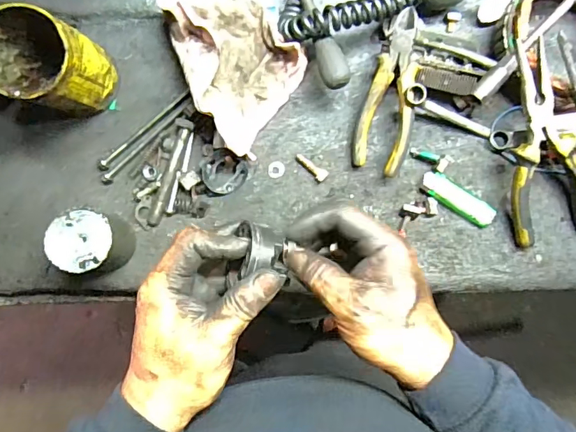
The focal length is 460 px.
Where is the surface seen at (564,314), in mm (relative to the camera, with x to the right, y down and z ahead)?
(785, 276, 1303)

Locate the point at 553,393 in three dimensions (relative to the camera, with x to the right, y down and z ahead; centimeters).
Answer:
(75.6, 50.2, 131.6)

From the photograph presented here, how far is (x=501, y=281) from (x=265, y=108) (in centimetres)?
30.2

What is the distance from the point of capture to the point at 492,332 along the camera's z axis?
1291 millimetres

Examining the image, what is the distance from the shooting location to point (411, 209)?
1.529 ft

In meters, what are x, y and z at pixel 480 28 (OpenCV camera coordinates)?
(0.201, -0.196, 0.473)

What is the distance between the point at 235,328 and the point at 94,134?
291mm

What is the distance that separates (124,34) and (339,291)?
1.166 feet

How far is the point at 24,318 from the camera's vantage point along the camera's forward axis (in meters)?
1.18

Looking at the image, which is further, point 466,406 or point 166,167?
point 166,167

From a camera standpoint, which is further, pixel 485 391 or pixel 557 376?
pixel 557 376

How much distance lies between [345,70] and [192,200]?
0.20 metres

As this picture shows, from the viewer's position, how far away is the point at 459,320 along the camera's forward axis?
1.33m

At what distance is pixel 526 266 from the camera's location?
1.555ft

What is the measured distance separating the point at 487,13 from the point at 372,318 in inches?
14.07

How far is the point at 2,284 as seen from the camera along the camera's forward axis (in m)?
0.48

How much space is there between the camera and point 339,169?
0.48m

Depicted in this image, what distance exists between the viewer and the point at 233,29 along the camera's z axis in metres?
0.46

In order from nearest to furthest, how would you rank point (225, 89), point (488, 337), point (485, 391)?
point (485, 391) < point (225, 89) < point (488, 337)

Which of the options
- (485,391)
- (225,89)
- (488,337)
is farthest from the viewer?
(488,337)

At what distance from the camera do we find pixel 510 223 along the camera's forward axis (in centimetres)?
47.2

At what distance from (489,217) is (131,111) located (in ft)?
1.26

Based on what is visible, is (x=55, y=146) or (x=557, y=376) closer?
(x=55, y=146)
